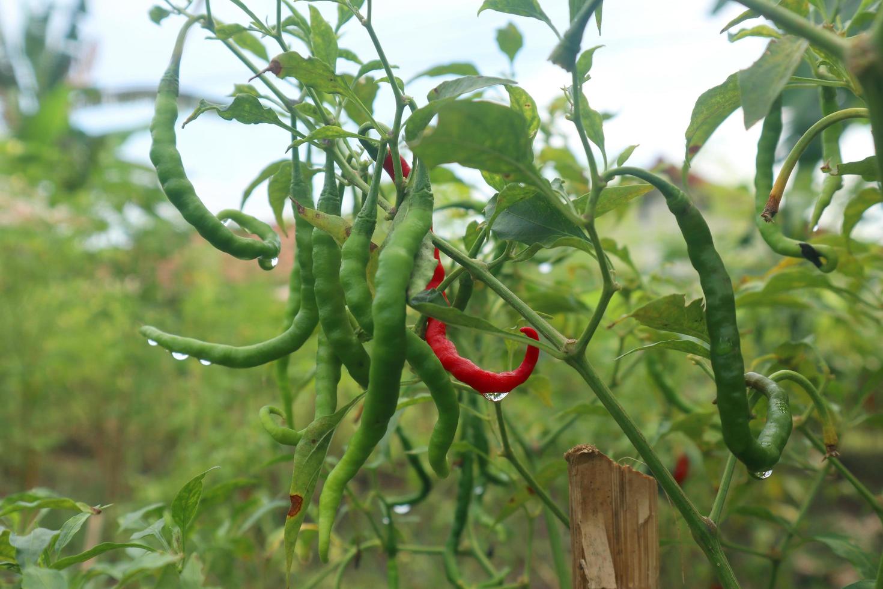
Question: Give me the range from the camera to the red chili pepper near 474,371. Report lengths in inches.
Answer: Around 11.4 inches.

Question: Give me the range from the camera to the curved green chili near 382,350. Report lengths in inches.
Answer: Around 10.0 inches.

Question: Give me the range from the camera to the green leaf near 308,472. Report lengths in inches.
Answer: Around 11.7 inches.

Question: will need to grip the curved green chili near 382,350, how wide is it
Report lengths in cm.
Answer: About 0.9 centimetres across.

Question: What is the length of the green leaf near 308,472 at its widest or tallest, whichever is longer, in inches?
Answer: Around 2.5 inches, longest side.

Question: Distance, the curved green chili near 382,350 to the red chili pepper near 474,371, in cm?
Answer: The distance is about 4.7 centimetres.

